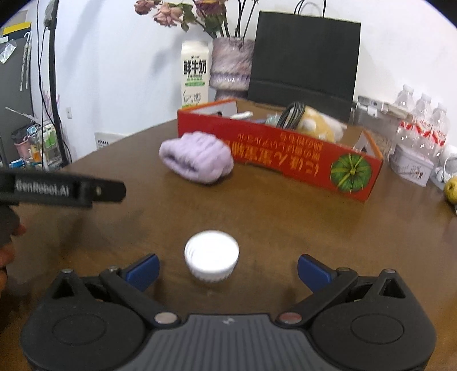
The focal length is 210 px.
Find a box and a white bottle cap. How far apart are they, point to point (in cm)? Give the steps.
Box: at (346, 168), depth ~ 24.7 cm
White bottle cap: at (211, 252), depth ~ 15.4 cm
Offset across the image ~ 18.7 cm
Depth offset = 24.7 - 15.4 = 9.3 cm
Straight-line distance = sqrt(offset across the image**2 + depth offset**2) = sqrt(18.7**2 + 9.3**2) = 20.9 cm
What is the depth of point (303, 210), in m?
0.236
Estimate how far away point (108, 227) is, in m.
0.192
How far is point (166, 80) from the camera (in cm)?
67.0
